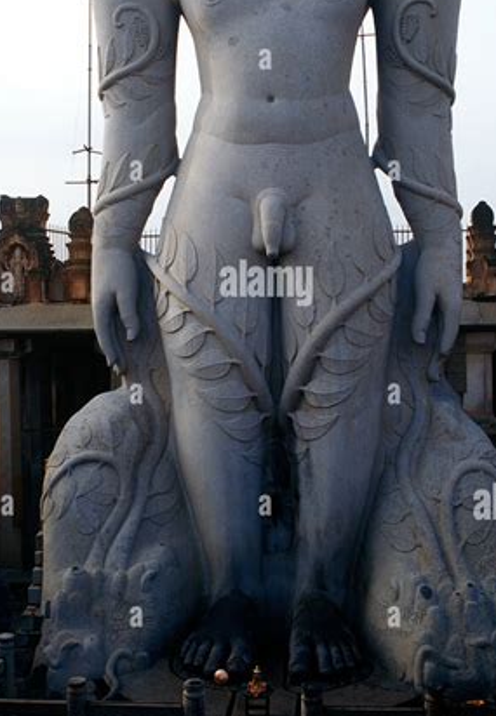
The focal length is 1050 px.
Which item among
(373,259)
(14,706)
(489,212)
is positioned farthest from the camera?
(489,212)

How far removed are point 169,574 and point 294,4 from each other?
458 centimetres

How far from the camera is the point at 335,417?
824cm

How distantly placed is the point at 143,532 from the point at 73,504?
59 centimetres

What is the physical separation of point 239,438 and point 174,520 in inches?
34.8

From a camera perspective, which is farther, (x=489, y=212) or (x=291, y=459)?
(x=489, y=212)

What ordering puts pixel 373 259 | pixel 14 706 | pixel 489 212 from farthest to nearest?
pixel 489 212 → pixel 373 259 → pixel 14 706

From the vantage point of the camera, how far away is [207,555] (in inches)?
333

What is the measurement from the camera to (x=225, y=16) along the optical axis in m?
8.30

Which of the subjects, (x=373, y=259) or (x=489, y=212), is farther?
(x=489, y=212)

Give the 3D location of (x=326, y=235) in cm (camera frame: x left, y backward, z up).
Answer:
(-62, -827, 97)

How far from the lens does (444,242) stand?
8.75 m

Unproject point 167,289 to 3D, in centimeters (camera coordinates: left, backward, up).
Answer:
(64, -841, 55)

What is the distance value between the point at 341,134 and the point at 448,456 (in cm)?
272

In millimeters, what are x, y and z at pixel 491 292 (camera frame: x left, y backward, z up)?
(-3656, -15657, 979)

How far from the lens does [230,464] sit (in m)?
8.30

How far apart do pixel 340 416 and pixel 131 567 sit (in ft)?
6.51

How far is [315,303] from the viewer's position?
27.2ft

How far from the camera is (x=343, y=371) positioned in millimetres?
8230

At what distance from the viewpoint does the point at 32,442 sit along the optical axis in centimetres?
1602

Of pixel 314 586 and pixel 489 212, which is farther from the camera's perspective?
pixel 489 212

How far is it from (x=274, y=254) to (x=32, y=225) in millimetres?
8860

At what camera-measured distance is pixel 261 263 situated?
27.4ft
